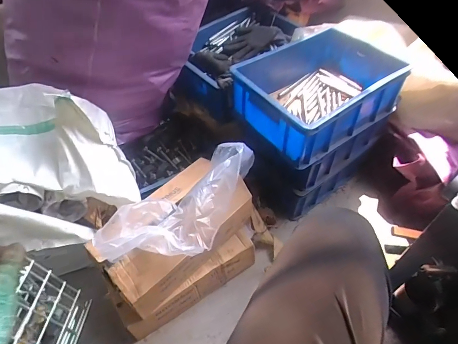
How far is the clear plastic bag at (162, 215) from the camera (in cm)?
68.8
